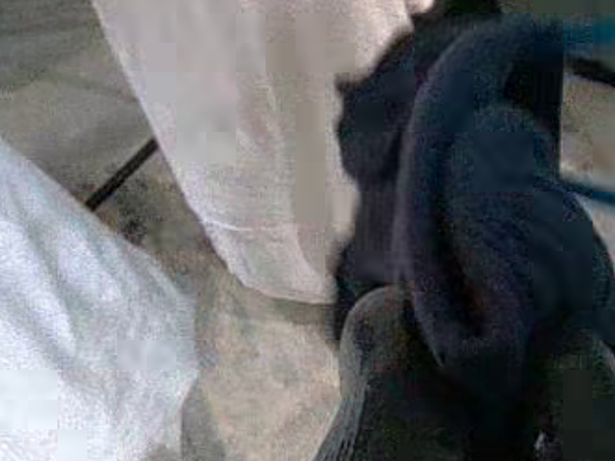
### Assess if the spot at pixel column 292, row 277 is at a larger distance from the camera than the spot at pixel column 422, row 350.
yes

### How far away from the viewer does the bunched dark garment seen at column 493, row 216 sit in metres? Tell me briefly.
It's about 0.076 m away.

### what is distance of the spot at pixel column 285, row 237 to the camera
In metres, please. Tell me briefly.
0.824 m, roughly.

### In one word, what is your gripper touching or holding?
Cloth

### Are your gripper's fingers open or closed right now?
At least partly open

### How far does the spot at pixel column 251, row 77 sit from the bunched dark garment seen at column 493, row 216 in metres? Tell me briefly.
That's roughly 0.611 m.

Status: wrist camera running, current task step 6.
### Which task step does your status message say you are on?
I am on task step 6.

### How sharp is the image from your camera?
Blurry and grainy

